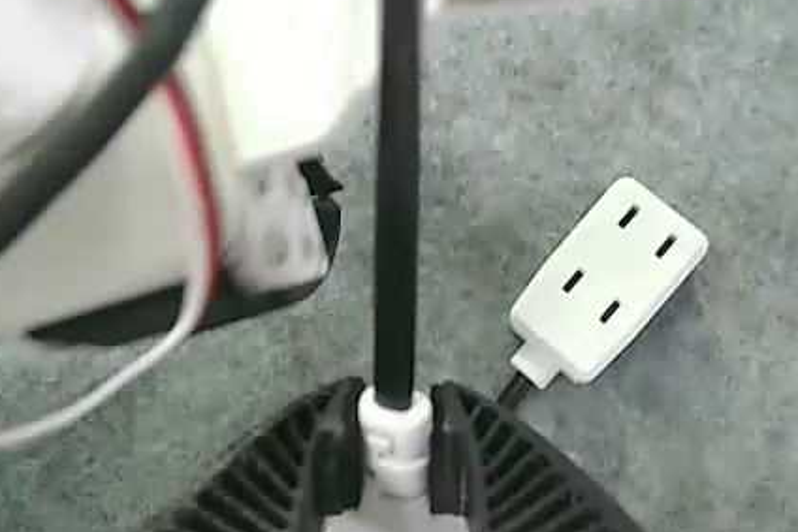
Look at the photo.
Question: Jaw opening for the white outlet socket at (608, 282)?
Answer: 3.1 cm.

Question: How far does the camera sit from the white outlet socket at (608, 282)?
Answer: 22.4 cm.

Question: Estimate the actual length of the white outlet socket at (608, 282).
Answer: 6.0 cm.

